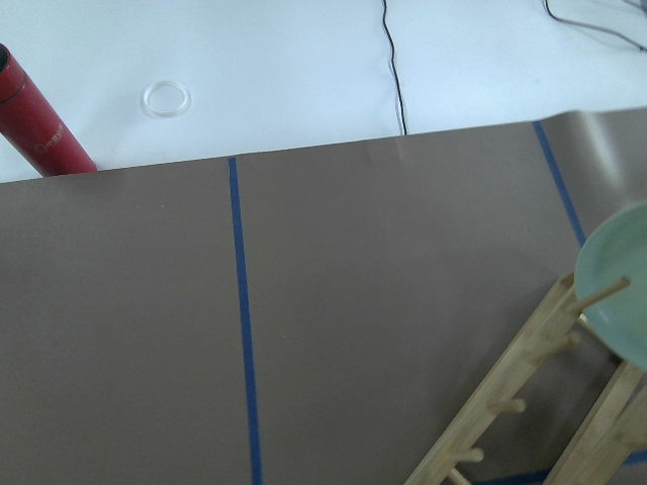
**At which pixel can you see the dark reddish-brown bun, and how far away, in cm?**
I'd need a view that shows the dark reddish-brown bun, and this one doesn't.

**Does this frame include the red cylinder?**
Yes.

